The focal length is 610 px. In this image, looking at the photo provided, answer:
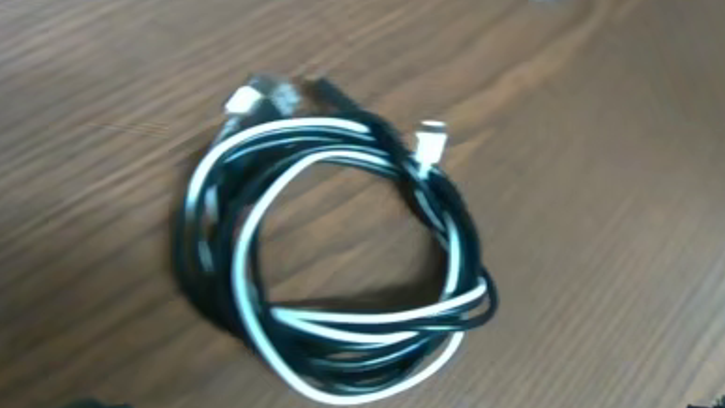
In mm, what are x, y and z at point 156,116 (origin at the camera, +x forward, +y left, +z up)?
(278, 90, 38)

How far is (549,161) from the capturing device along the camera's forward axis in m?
0.325

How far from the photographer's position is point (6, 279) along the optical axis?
233 millimetres

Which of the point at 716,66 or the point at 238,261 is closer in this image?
the point at 238,261

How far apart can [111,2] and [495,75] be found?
0.199 meters

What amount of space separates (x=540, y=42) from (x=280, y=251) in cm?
21.1

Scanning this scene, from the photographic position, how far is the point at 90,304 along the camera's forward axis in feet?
0.775

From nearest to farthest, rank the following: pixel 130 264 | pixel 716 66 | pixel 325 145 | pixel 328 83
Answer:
1. pixel 130 264
2. pixel 325 145
3. pixel 328 83
4. pixel 716 66

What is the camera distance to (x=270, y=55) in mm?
308

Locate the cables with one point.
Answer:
[225, 259]

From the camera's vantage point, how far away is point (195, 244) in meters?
0.243

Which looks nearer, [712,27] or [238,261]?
[238,261]

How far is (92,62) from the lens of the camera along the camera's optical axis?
0.282 m

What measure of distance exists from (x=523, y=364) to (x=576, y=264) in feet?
0.206

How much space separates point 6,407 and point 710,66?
43.6 centimetres

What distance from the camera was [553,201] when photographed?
314 millimetres

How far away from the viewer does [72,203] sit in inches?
9.91

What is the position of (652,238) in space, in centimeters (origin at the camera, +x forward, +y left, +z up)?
(32.1, -15.9, -1.9)
